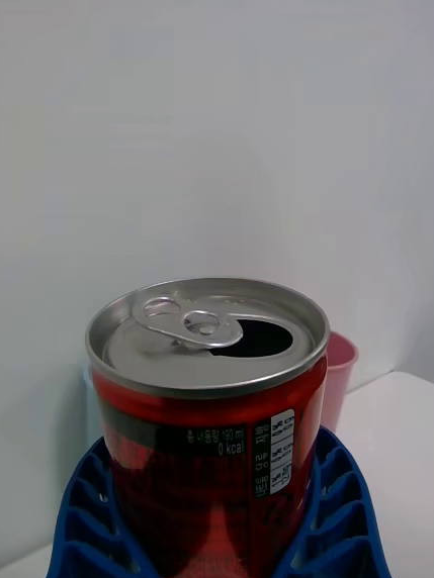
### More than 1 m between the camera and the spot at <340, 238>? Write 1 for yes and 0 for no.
0

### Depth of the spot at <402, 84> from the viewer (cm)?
roughly 63.5 cm

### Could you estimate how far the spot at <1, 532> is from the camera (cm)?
roughly 38.6 cm

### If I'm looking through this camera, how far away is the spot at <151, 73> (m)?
roughly 0.364 m

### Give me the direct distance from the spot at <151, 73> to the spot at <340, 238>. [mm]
roughly 398 mm

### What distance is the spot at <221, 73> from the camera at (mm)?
roughly 413 mm

